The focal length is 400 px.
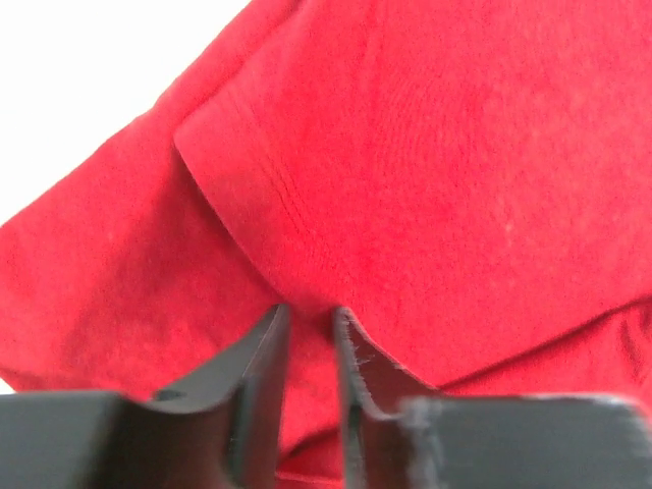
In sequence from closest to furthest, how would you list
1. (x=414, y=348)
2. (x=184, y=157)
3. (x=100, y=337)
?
(x=184, y=157)
(x=100, y=337)
(x=414, y=348)

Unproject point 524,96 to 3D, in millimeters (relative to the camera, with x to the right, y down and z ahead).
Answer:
(75, -59, 154)

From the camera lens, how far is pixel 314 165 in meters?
0.14

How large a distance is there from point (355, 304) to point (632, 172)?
0.435ft

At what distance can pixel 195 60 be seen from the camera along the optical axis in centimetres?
13.0

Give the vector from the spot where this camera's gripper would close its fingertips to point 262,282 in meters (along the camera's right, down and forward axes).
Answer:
(-0.019, -0.011, 0.005)

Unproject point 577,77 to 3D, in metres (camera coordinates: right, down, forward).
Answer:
(0.096, -0.067, 0.155)

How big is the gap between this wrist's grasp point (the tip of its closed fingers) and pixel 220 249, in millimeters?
41

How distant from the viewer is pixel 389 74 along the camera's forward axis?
0.466 feet

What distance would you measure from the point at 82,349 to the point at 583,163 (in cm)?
21.7

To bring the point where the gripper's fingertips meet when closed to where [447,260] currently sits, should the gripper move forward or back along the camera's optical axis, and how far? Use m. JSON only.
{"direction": "forward", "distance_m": 0.021}

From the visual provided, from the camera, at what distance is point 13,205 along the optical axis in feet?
0.46

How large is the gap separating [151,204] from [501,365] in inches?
6.63

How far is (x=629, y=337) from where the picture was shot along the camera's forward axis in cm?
19.1

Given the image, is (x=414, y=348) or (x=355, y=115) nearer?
(x=355, y=115)

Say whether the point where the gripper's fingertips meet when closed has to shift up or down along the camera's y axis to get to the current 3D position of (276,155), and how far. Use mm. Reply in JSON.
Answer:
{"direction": "up", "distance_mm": 56}

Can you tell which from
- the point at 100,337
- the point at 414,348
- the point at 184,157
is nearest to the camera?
the point at 184,157

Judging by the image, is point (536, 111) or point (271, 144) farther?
point (536, 111)

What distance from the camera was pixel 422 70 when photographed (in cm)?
14.5

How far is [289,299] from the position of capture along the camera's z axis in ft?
0.51

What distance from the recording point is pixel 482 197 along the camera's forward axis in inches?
6.43

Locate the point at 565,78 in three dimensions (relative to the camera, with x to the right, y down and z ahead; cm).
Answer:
(9.2, -6.6, 15.4)

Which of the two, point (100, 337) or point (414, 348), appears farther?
point (414, 348)

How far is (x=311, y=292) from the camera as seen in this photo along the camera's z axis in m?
0.15

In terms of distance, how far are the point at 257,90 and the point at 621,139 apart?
0.494 ft

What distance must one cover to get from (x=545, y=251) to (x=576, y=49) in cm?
8.1

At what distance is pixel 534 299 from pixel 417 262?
6.1cm
